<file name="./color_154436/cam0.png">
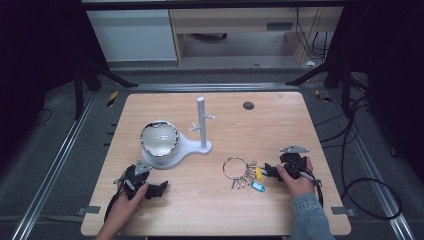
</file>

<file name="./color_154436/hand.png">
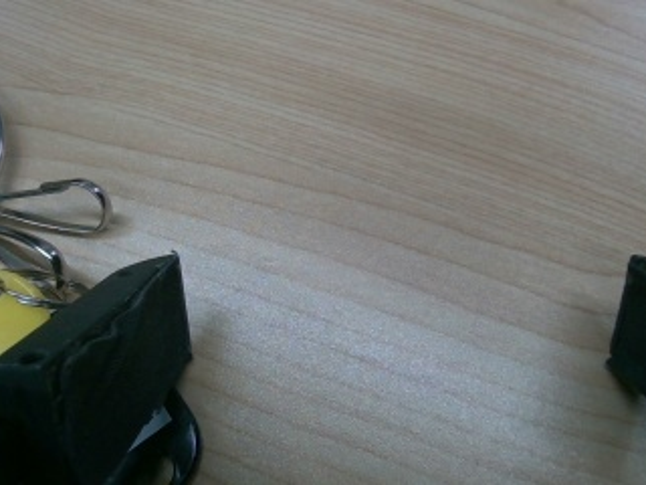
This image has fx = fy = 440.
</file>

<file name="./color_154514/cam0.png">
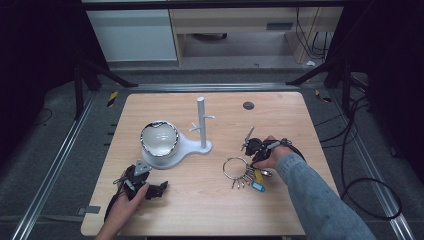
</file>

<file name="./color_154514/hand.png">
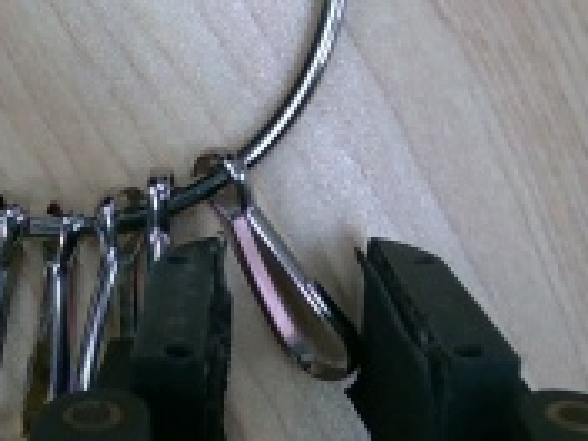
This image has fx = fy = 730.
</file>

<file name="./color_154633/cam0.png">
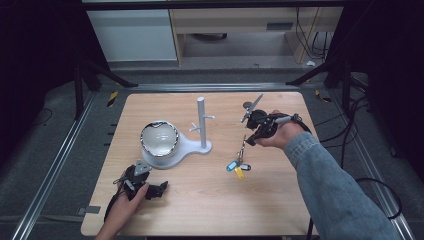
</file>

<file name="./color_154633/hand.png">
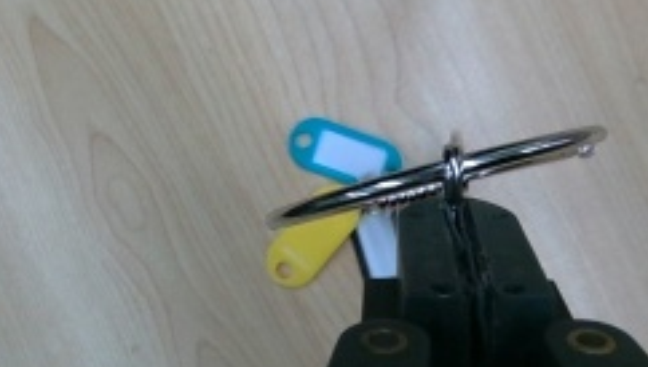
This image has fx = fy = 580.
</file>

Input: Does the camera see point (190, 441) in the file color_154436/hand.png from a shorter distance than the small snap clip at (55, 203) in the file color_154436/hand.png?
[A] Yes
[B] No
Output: A
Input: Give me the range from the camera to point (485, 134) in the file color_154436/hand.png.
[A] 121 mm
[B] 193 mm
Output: A
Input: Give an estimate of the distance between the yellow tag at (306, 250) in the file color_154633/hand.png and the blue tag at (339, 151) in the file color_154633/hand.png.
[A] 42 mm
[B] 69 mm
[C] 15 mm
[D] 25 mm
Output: A
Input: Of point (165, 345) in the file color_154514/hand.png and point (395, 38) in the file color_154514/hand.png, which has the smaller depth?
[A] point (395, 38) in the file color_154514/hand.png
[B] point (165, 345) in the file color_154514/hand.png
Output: B
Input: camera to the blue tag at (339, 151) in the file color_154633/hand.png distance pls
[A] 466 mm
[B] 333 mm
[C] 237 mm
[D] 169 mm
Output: C
